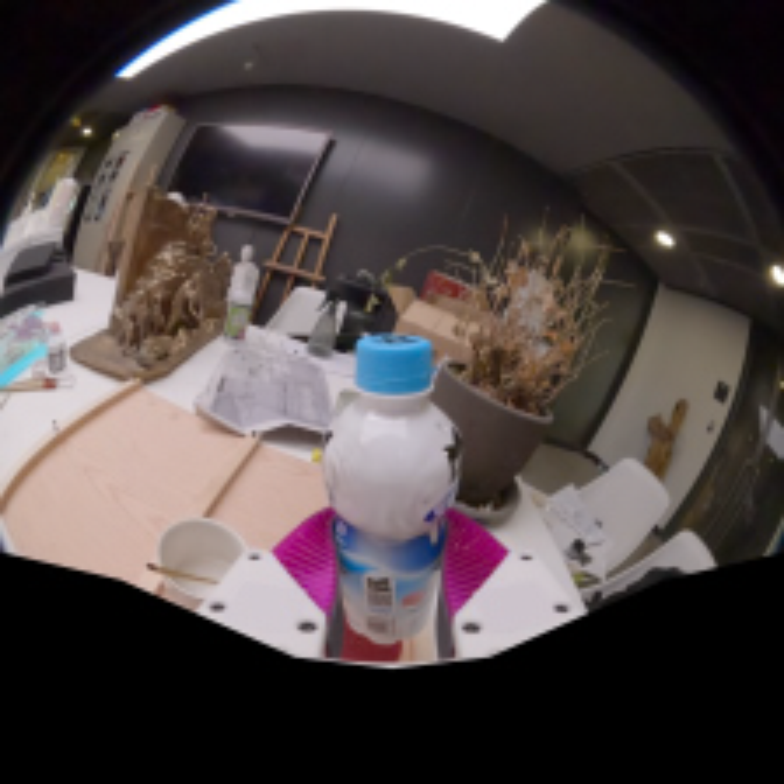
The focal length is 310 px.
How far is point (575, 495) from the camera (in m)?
1.131
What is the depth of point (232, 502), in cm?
32.9
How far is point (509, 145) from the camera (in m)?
1.927
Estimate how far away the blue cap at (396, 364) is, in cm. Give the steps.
True span ~ 2.2 cm
Opposite edges: (358, 364), (428, 364)
Span in the image = 428 - 358 = 70 px
Depth = focal length * true span / span in the image = 310 * 2.2 / 70 = 9.7 cm
